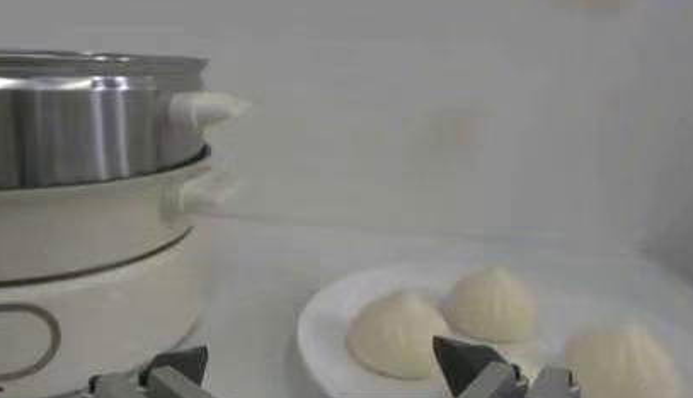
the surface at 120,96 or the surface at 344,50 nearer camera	surface at 120,96
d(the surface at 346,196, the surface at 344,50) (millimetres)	191
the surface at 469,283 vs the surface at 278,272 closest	surface at 469,283
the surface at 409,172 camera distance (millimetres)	757
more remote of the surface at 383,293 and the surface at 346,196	surface at 346,196
